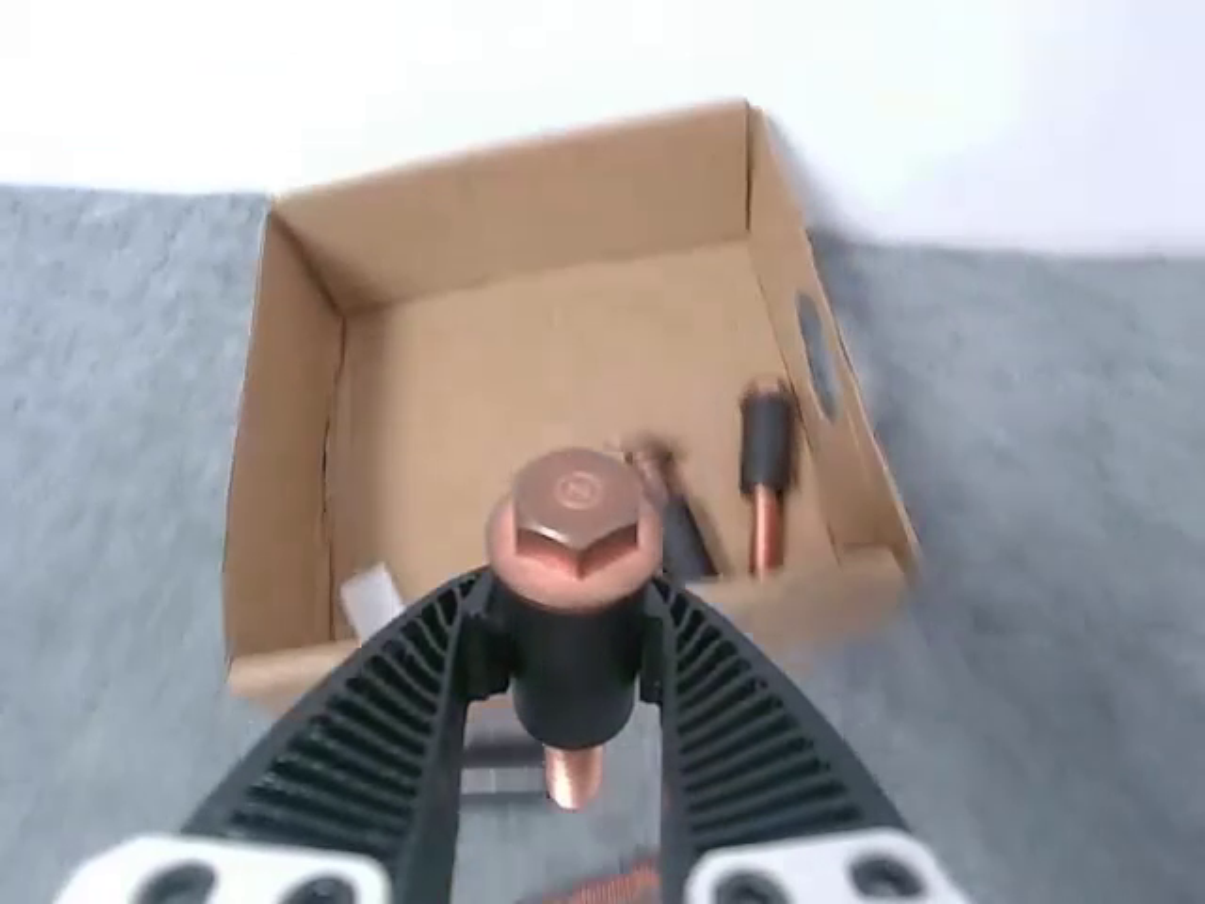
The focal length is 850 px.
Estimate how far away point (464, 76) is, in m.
0.343
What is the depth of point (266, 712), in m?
0.292
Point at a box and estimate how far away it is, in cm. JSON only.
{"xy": [471, 315], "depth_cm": 36.8}
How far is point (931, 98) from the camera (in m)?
0.311
